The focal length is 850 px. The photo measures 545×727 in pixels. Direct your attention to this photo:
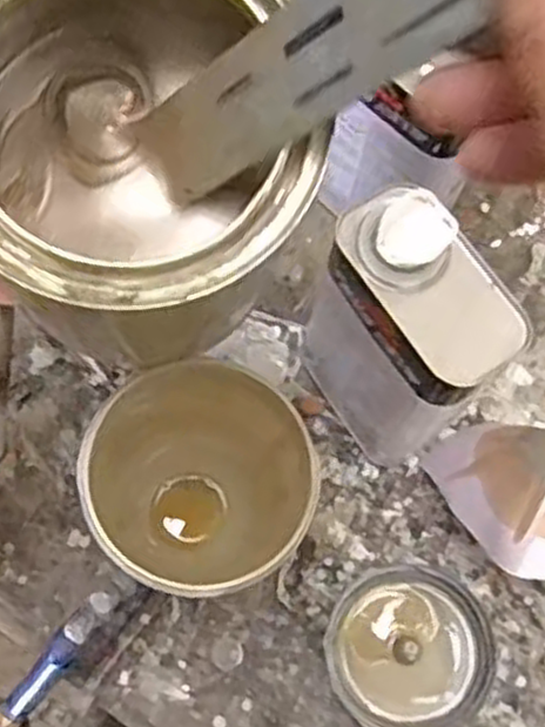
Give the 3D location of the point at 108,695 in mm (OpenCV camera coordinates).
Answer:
(-107, 217, 550)

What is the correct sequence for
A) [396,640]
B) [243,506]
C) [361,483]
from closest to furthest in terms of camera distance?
[243,506], [396,640], [361,483]

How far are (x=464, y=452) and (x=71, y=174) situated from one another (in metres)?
0.379

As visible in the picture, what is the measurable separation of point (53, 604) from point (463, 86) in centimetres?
48.3

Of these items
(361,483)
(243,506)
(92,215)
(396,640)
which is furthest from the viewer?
(361,483)

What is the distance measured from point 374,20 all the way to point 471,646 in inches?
17.22

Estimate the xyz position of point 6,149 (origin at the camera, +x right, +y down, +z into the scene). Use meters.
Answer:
(-0.085, -0.068, 0.270)

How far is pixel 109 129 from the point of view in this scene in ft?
0.880

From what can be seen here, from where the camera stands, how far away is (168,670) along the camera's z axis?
1.832 ft

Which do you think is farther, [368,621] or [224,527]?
[368,621]

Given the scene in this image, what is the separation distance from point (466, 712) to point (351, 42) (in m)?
0.453

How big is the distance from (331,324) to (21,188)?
0.354 metres

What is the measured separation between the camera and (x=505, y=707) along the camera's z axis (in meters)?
0.549

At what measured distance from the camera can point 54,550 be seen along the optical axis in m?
0.578

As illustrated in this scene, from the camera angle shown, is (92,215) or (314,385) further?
(314,385)

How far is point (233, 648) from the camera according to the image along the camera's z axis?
1.823ft

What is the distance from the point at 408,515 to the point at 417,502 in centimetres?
1.2

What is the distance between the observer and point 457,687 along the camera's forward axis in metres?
0.529

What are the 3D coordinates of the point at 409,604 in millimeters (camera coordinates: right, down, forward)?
(88, 154, 545)

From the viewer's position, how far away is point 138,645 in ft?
1.833

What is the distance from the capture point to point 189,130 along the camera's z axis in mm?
251

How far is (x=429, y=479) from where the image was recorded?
59.5 centimetres

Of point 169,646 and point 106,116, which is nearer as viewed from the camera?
point 106,116
